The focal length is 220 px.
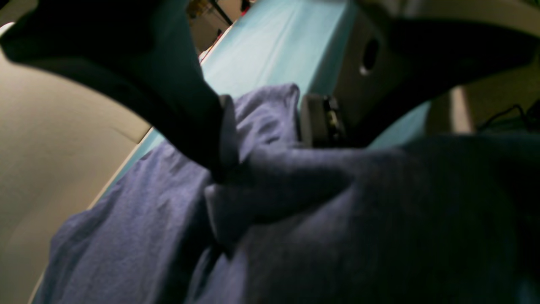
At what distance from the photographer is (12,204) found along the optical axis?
0.49 m

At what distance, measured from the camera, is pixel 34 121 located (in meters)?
0.55

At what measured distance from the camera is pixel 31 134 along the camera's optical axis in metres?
0.54

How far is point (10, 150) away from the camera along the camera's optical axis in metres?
0.51

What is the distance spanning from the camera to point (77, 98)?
0.62 metres

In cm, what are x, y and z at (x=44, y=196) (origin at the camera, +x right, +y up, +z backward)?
(-54.1, -10.6, -53.7)

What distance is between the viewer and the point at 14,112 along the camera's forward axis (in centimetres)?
51.9

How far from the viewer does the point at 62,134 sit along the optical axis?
582 millimetres

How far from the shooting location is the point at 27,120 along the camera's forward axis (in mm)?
536

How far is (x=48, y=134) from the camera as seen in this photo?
56.2 cm
